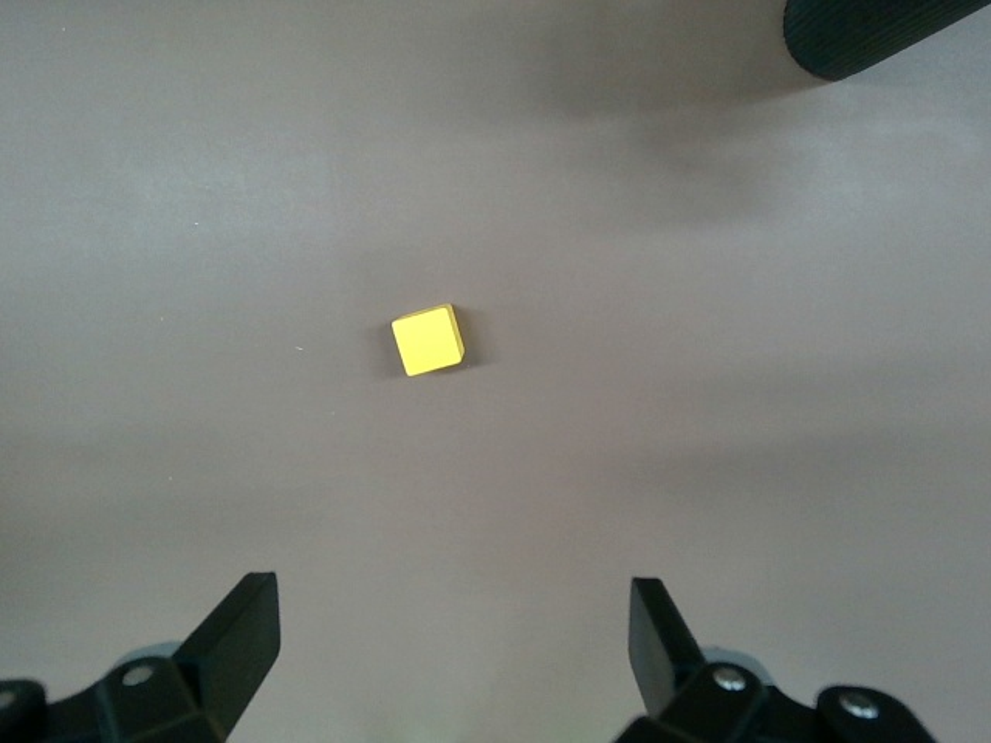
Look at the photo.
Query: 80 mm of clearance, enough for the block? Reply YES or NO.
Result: YES
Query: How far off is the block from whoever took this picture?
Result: about 509 mm
